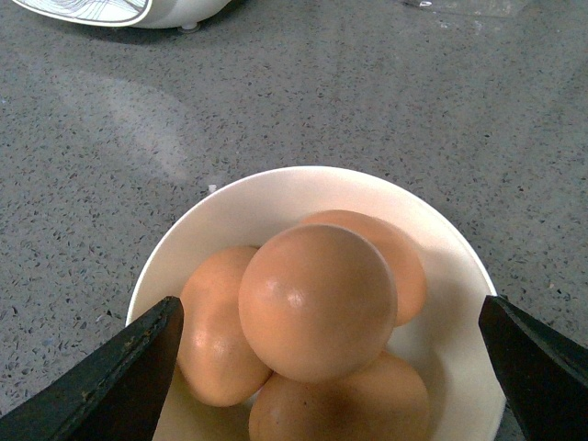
Tell me: which way should the gripper move sideways to avoid the egg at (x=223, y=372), left or right? Right
Is the white bowl at (x=442, y=344) beyond a 10 centimetres straight-line reach from the fingertips of the gripper? Answer yes or no. No
